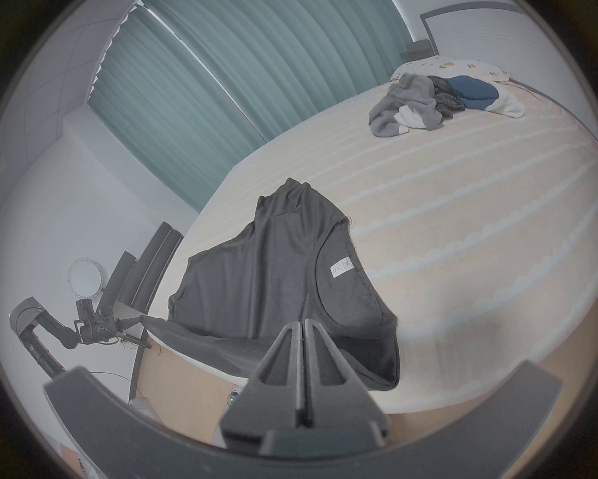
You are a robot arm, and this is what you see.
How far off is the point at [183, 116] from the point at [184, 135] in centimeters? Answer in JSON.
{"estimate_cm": 22.3}
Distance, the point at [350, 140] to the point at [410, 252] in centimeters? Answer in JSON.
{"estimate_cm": 40.7}
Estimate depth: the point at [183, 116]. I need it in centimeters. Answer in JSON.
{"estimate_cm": 123.8}
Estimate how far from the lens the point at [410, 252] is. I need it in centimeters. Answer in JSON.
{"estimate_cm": 17.7}
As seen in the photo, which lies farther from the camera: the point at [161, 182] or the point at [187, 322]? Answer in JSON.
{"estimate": "point at [161, 182]"}
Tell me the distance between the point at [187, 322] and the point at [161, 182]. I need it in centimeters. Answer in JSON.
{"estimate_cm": 269.0}
